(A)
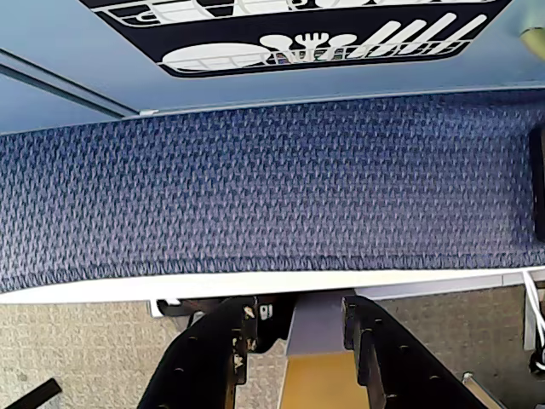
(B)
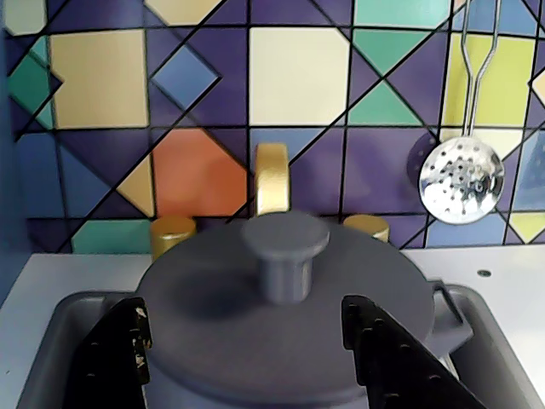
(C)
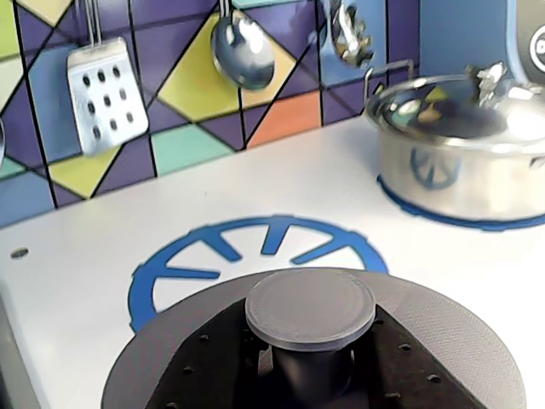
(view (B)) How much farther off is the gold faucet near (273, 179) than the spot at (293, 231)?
3.4 inches
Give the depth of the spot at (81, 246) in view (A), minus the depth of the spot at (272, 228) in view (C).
6.1 inches
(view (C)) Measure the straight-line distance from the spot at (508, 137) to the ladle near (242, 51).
6.2 inches
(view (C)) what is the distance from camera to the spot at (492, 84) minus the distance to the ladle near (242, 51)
-2.2 inches
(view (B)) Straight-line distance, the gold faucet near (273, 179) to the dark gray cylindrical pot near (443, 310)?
4.0 inches
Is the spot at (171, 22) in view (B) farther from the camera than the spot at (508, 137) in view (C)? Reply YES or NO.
YES
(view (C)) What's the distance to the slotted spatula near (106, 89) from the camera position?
10.9 inches
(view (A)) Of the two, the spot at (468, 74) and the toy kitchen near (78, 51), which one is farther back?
the spot at (468, 74)
